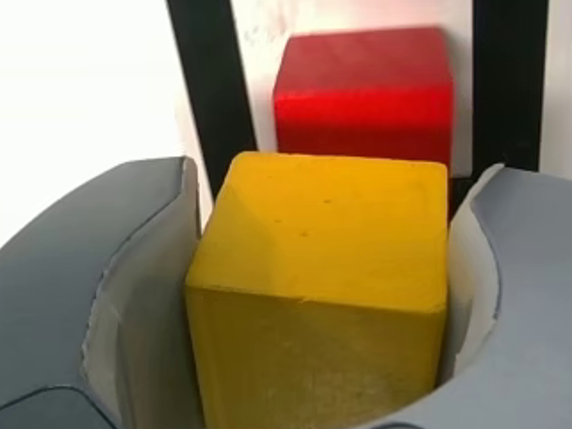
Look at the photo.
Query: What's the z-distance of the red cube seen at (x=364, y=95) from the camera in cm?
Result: 15.8
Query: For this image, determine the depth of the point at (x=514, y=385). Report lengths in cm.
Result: 7.0
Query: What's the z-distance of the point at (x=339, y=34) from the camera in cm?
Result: 19.0
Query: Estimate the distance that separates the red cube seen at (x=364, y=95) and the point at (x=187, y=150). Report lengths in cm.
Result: 7.5
